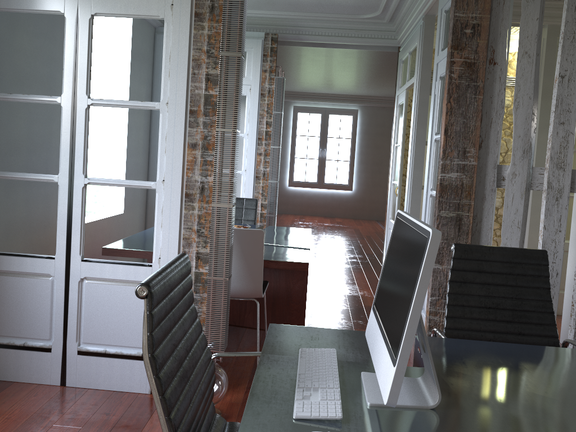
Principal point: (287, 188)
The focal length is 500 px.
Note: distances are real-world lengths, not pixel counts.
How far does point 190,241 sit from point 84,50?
1178mm

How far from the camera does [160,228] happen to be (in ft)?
8.92

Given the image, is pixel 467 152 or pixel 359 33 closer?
pixel 467 152

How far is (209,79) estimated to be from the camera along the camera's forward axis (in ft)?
8.66

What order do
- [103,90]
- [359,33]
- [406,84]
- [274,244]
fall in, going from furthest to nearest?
[359,33] → [406,84] → [274,244] → [103,90]

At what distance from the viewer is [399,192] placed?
5427mm

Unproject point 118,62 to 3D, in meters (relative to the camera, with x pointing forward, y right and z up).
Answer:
(2.70, -0.92, 0.68)

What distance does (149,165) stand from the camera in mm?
2720

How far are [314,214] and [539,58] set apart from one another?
32.7 ft

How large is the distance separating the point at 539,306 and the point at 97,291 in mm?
2242

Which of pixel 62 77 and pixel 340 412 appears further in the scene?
pixel 62 77

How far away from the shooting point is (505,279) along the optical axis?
2211 millimetres

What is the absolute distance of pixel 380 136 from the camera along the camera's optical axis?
12.2 meters

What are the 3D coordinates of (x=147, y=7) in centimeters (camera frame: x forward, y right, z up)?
(266, -75, 97)

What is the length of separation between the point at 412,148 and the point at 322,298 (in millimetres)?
1712

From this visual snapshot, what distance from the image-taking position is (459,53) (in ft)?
8.09

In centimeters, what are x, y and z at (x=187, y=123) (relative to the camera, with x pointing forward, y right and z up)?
(268, -54, 35)

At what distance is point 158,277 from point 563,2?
15.8 ft

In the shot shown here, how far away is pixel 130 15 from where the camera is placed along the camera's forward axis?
2675 mm

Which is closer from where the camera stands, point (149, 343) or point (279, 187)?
point (149, 343)

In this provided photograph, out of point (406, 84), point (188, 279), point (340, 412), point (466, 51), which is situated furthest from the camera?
point (406, 84)

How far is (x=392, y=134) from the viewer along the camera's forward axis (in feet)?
20.4

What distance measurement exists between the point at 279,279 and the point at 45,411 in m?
1.83
